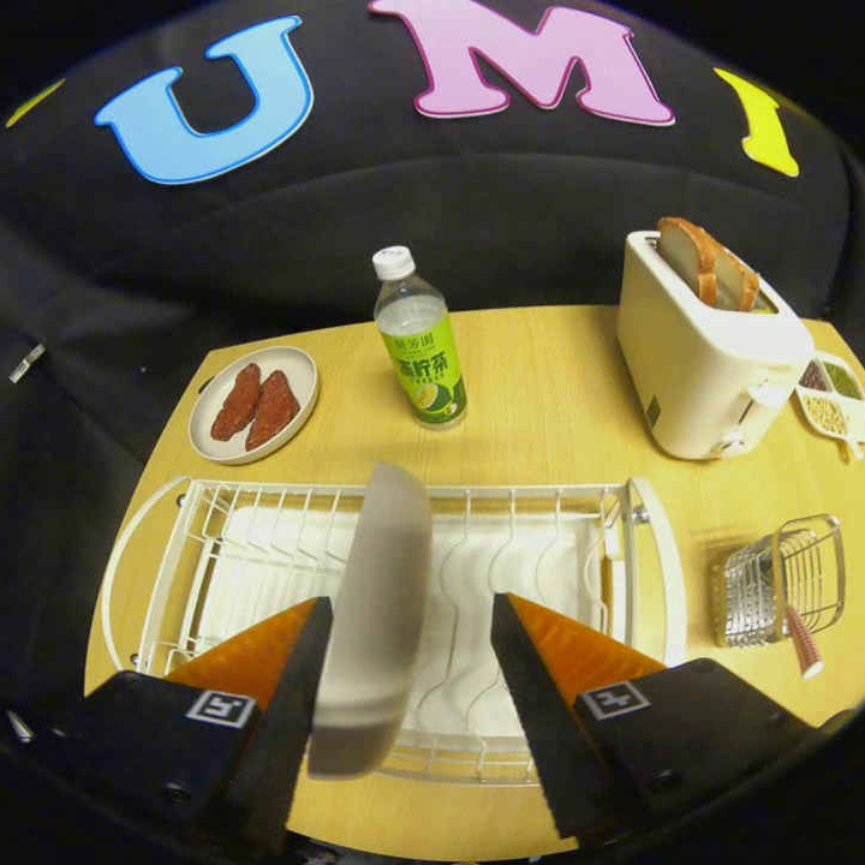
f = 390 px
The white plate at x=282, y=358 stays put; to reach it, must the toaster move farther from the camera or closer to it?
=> farther
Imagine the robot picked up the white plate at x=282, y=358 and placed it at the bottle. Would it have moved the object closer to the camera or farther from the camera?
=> closer
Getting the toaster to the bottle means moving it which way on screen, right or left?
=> left
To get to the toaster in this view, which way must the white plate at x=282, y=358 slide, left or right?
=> right
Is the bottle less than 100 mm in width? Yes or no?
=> yes
